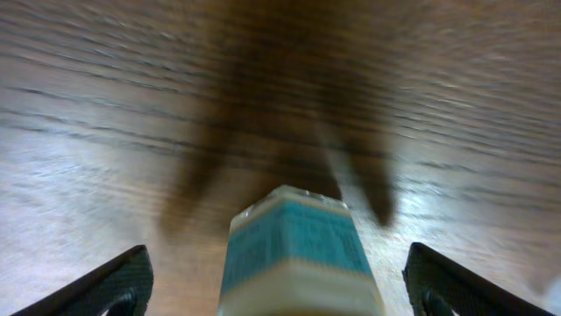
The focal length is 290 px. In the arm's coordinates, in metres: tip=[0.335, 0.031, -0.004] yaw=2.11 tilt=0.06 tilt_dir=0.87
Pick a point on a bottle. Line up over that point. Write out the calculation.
Bottle: at (299, 273)
Spot straight below the gripper: (279, 234)
Error right in the picture ≈ 0.004 m
Error up in the picture ≈ 0.024 m (measured in the arm's xy plane; from this camera angle, the point appears below the landing spot)
Picture right, in the arm's axes = (cos(yaw), sin(yaw)) = (cos(2.11), sin(2.11)) = (-0.513, 0.858)
Picture up, in the arm's axes = (-sin(yaw), cos(yaw)) = (-0.858, -0.513)
Move = error right * picture right + error up * picture up = 0.004 * (-0.513, 0.858) + 0.024 * (-0.858, -0.513) = (-0.023, -0.009) m
Target = tip + move = (0.335, 0.031) + (-0.023, -0.009) = (0.312, 0.022) m
Distance to move = sqrt((-0.023)^2 + (-0.009)^2) = 0.025 m
Already lined up (within 0.02 m)? 0.025 >= 0.02, so no
